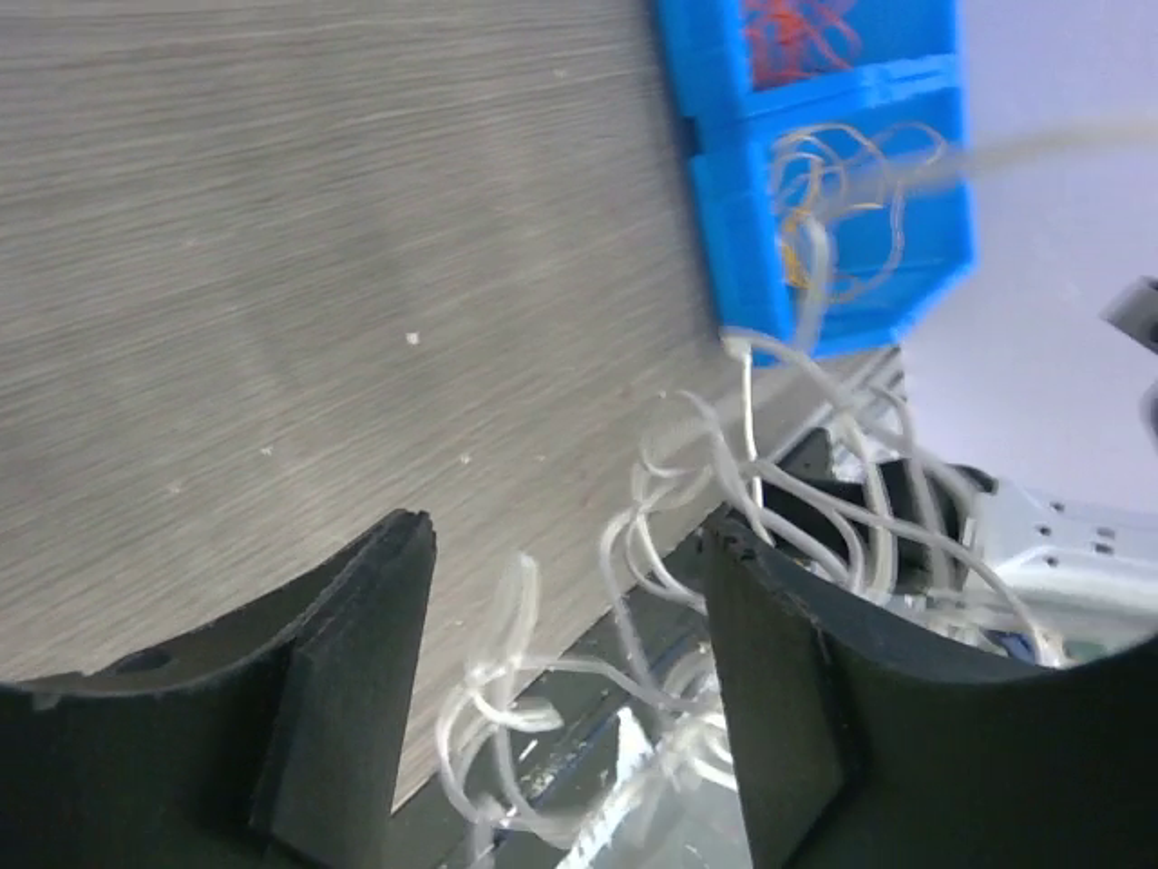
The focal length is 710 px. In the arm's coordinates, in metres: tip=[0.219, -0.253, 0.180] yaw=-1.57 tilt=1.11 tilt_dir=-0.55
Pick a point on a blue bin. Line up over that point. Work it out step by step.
Blue bin: pixel (730, 172)
Spot straight below the gripper: (241, 486)
Gap right in the picture ≈ 0.273 m
Gap up in the picture ≈ 0.178 m
Picture right, in the arm's axes = (cos(yaw), sin(yaw)) = (cos(-1.57), sin(-1.57)) = (0.001, -1.000)
Picture up, in the arm's axes = (-sin(yaw), cos(yaw)) = (1.000, 0.001)
Move = gap right × picture right + gap up × picture up = 0.273 × (0.001, -1.000) + 0.178 × (1.000, 0.001) = (0.178, -0.273) m
Target = tip + move = (0.219, -0.253) + (0.178, -0.273) = (0.397, -0.526) m
Length of the move = √(0.178² + (-0.273)²) = 0.326 m
Lined up before moving (within 0.02 m)? 0.326 ≥ 0.02, so no
